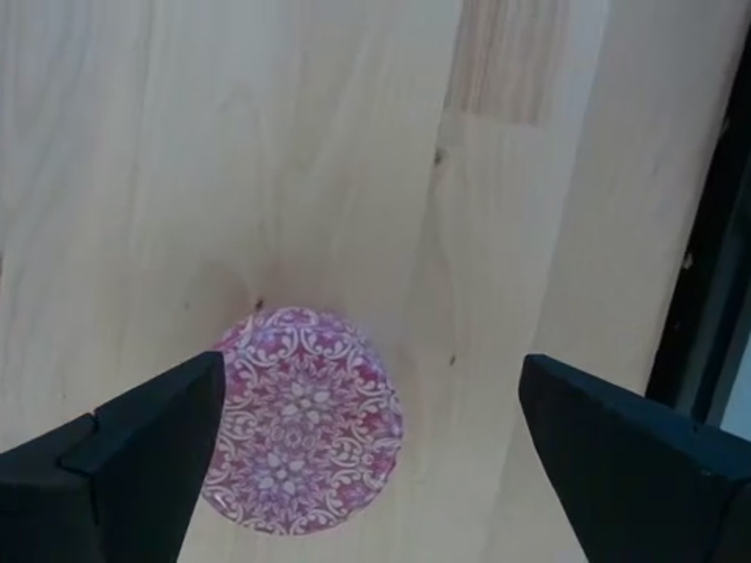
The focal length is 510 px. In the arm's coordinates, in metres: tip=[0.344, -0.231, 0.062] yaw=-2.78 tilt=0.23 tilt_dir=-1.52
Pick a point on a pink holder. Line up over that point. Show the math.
Pink holder: at (310, 432)
Going straight down, the gripper lands at: (355, 344)
Gap right in the picture ≈ -0.012 m
Gap up in the picture ≈ -0.023 m
Picture right, in the arm's axes = (cos(yaw), sin(yaw)) = (cos(-2.78), sin(-2.78)) = (-0.935, -0.354)
Picture up, in the arm's axes = (-sin(yaw), cos(yaw)) = (0.354, -0.935)
Move = gap right × picture right + gap up × picture up = -0.012 × (-0.935, -0.354) + (-0.023) × (0.354, -0.935) = (0.003, 0.026) m
New position = tip + move = (0.344, -0.231) + (0.003, 0.026) = (0.347, -0.205) m
Distance to move = √(0.003² + 0.026²) = 0.026 m
Lined up to begin with (within 0.02 m)? 0.026 ≥ 0.02, so no
